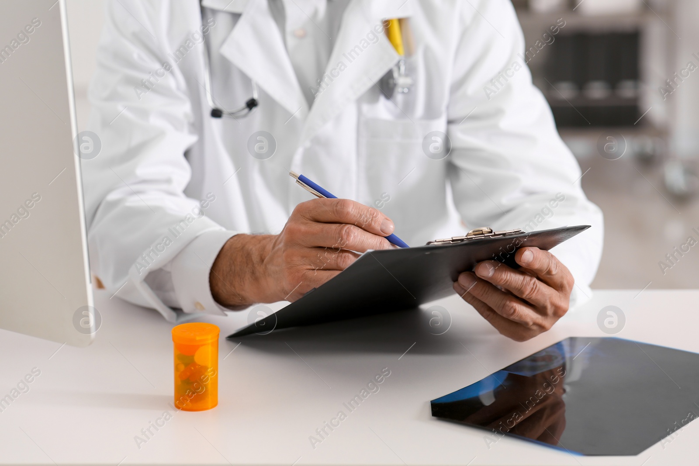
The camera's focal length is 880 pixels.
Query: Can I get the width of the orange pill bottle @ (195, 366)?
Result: 3.2 cm
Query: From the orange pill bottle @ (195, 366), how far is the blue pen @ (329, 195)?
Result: 21.1 cm
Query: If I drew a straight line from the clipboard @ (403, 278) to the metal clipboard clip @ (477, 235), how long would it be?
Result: 7.9 cm
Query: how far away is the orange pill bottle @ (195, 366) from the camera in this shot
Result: 66.8 cm
